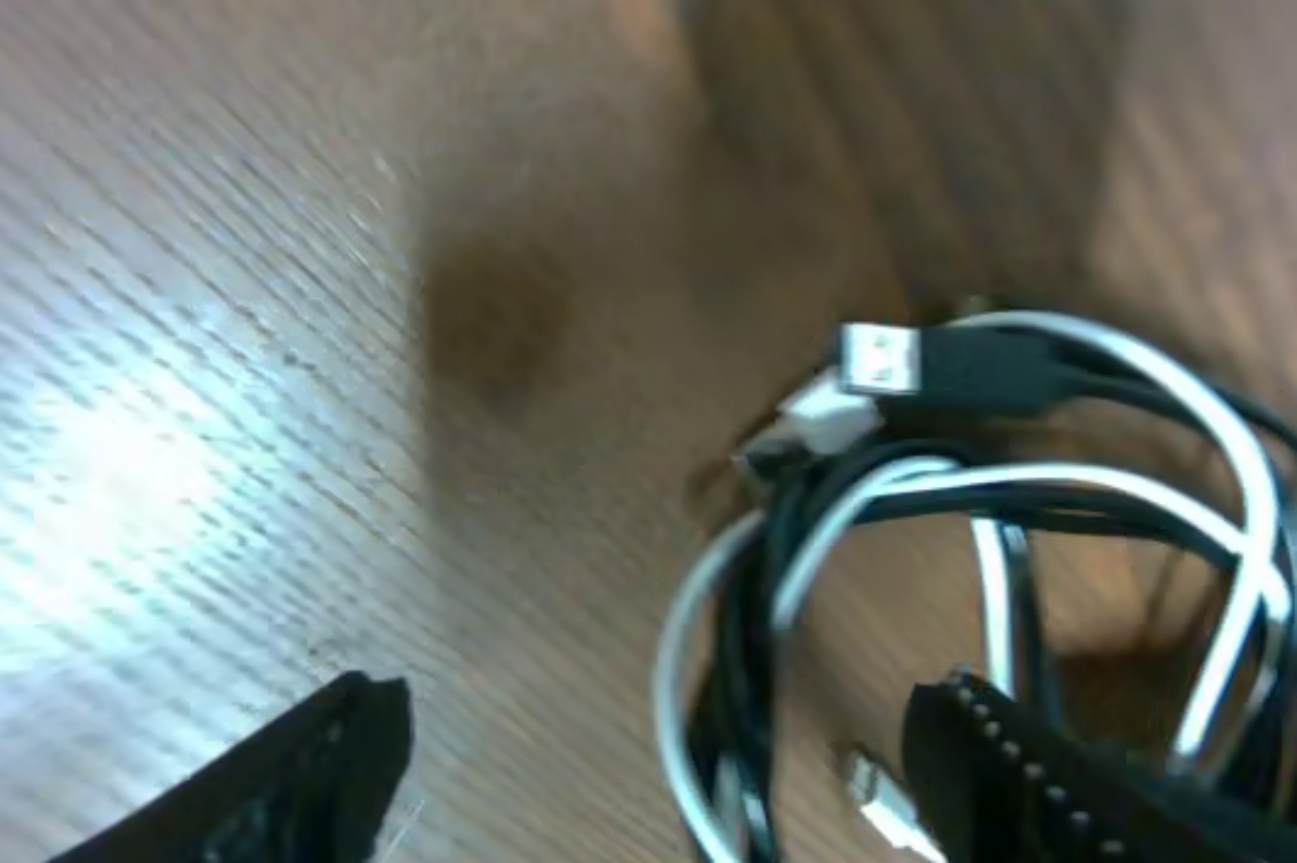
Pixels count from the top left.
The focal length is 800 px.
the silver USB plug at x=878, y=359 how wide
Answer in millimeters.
about 14 mm
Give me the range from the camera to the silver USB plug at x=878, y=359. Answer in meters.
about 0.140 m
